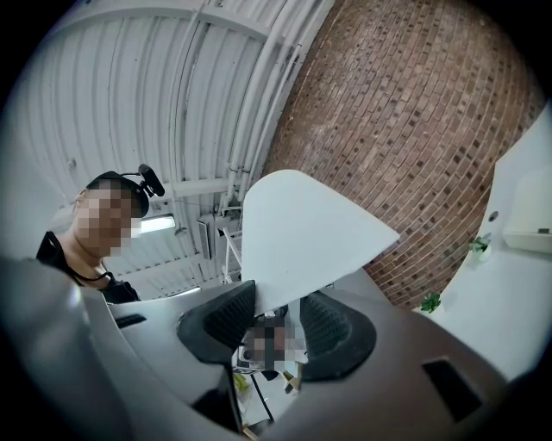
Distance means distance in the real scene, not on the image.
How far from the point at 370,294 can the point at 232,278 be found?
196.1cm

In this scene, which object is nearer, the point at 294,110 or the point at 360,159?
the point at 360,159

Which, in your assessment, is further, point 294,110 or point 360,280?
point 294,110

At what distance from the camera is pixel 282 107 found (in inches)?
48.00

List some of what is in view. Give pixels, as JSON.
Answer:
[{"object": "shade", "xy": [302, 228]}]

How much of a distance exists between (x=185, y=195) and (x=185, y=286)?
12.709 feet

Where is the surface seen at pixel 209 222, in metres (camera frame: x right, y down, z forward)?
(-1.151, 0.070, 2.044)

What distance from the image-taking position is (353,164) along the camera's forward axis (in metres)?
0.866

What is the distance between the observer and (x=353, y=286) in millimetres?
710

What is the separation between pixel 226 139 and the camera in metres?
1.505

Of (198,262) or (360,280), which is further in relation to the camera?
(198,262)

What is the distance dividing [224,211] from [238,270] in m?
0.963

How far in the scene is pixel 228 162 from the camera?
1.783 metres

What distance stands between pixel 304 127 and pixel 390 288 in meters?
1.603

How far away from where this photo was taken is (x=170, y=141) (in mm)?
1093

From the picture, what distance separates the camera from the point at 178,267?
270.9cm

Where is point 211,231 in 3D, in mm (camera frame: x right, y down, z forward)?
(-1207, 234, 2235)

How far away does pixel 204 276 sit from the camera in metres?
4.005
